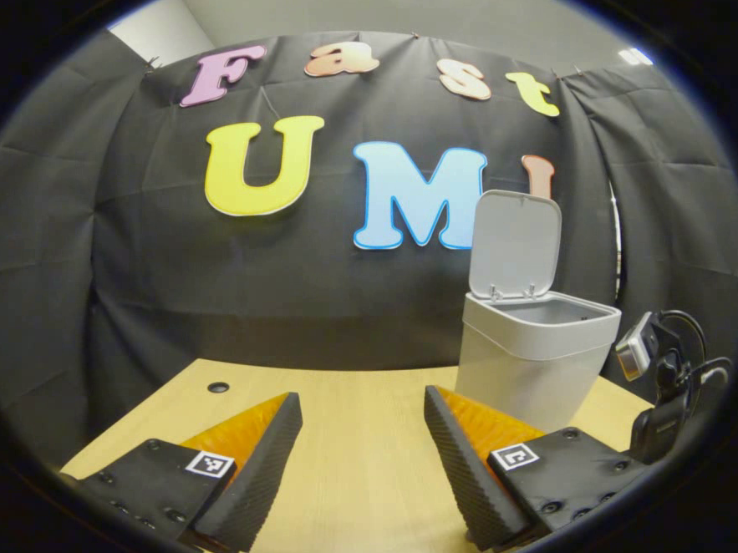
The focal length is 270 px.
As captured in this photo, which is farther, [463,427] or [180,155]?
[180,155]

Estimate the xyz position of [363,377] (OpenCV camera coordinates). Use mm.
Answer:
(-11, 309, 670)

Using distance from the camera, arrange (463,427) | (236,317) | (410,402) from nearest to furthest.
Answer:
1. (463,427)
2. (410,402)
3. (236,317)

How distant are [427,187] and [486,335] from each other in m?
0.513

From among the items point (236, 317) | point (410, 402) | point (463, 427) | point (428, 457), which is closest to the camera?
point (463, 427)

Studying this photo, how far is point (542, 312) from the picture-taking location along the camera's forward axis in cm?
45.1

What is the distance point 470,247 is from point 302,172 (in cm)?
53.3

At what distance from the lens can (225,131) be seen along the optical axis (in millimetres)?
584

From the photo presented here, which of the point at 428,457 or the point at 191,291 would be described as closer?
the point at 428,457

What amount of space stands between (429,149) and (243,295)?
2.333ft

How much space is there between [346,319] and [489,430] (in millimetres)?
650

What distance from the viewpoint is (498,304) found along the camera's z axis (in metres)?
0.442

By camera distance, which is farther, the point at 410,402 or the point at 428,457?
the point at 410,402

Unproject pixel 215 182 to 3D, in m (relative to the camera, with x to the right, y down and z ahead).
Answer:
(-0.416, -0.295, 0.602)

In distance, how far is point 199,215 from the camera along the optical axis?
609 mm

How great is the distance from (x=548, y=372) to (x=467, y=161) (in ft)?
2.319

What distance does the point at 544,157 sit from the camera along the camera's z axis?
0.775 metres

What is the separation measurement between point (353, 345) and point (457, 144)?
0.763 meters

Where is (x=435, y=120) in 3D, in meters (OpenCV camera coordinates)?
(0.219, -0.556, 0.693)

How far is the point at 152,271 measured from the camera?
1.963ft

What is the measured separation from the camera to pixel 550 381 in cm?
26.7

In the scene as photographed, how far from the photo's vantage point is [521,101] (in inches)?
28.97

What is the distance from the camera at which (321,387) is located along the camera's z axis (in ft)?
1.973
